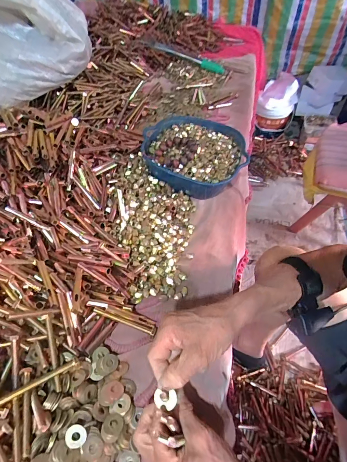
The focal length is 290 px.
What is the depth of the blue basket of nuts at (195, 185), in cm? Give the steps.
Endpoints: (143, 157), (249, 157)
Physical span ≈ 24.4 cm
Apparent span = 249 − 143 = 106 px
Depth = focal length × physical span ÷ apparent span = 290 × 24.4 ÷ 106 = 66.8 cm
